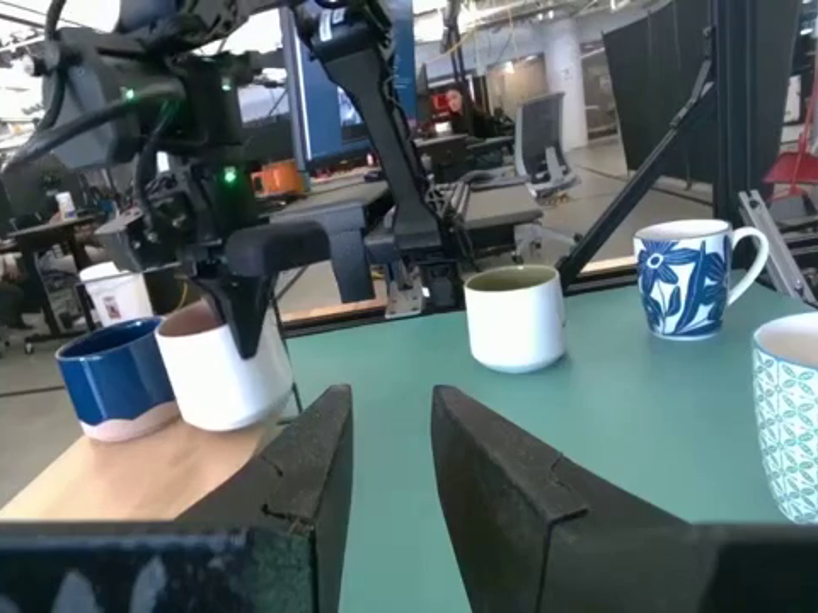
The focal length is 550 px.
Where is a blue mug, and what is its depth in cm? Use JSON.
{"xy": [111, 360], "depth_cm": 48.1}
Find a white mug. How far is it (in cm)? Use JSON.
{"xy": [513, 295], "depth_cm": 53.8}
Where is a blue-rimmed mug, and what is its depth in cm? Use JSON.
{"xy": [684, 247], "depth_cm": 51.1}
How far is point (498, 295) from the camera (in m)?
0.545
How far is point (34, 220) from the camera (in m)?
4.685
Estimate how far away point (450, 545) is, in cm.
35.0
